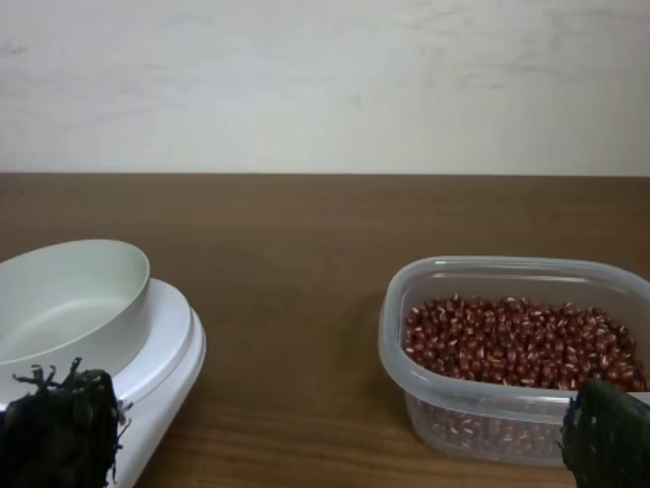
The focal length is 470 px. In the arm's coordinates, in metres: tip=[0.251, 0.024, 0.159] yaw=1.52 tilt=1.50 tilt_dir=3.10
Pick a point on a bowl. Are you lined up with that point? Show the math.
Bowl: pixel (44, 311)
Where the gripper would land, going straight down: below the image
Error right in the image ≈ -0.223 m
Error up in the image ≈ 0.189 m
Image right, in the arm's axes = (cos(yaw), sin(yaw)) = (cos(1.52), sin(1.52)) = (0.051, 0.999)
Image up, in the arm's axes = (-sin(yaw), cos(yaw)) = (-0.999, 0.051)
Move = error right * image right + error up * image up = -0.223 * (0.051, 0.999) + 0.189 * (-0.999, 0.051) = (-0.200, -0.213) m
New position = tip + move = (0.251, 0.024) + (-0.200, -0.213) = (0.051, -0.189) m
Length of the move = sqrt((-0.200)^2 + (-0.213)^2) = 0.292 m
Lined up (within 0.02 m)? 0.292 >= 0.02, so no
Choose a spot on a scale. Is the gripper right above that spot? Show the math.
Scale: pixel (154, 381)
Where the gripper would land, going straight down: below the image
Error right in the image ≈ -0.126 m
Error up in the image ≈ 0.135 m
Image right, in the arm's axes = (cos(yaw), sin(yaw)) = (cos(1.52), sin(1.52)) = (0.051, 0.999)
Image up, in the arm's axes = (-sin(yaw), cos(yaw)) = (-0.999, 0.051)
Move = error right * image right + error up * image up = -0.126 * (0.051, 0.999) + 0.135 * (-0.999, 0.051) = (-0.141, -0.119) m
New position = tip + move = (0.251, 0.024) + (-0.141, -0.119) = (0.110, -0.095) m
Length of the move = sqrt((-0.141)^2 + (-0.119)^2) = 0.185 m
Lined up (within 0.02 m)? 0.185 >= 0.02, so no
